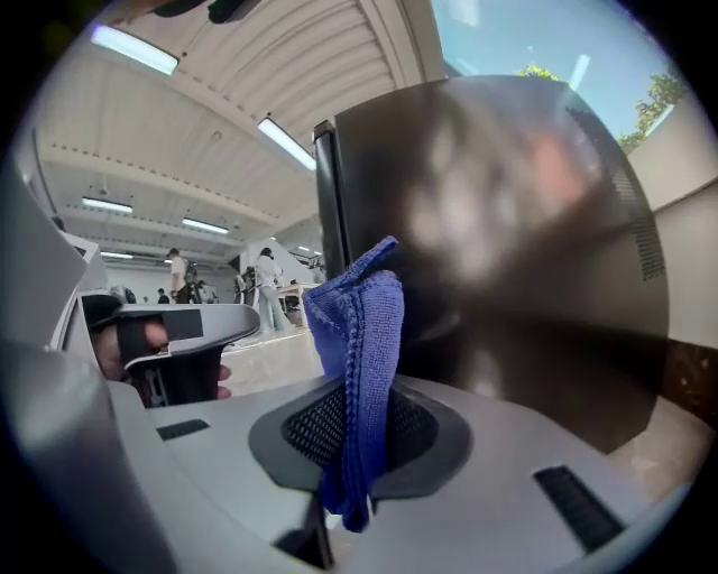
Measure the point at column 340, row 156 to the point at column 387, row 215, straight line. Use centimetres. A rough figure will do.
~9 cm.
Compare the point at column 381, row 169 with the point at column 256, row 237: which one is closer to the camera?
The point at column 381, row 169.
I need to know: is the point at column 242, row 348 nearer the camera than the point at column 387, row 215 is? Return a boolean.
False
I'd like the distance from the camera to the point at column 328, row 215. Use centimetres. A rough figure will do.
~16 cm.
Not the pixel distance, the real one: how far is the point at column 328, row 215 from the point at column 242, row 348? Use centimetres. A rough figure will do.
~174 cm.
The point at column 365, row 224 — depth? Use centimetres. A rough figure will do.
~14 cm.
